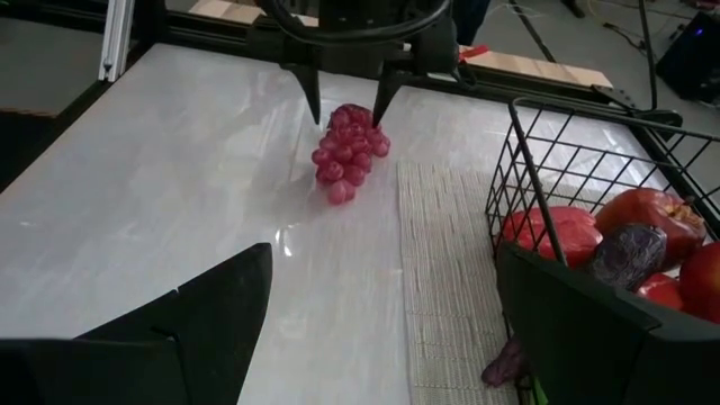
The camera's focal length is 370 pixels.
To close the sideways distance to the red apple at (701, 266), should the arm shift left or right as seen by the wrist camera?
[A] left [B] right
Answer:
B
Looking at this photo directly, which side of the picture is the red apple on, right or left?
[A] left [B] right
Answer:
B
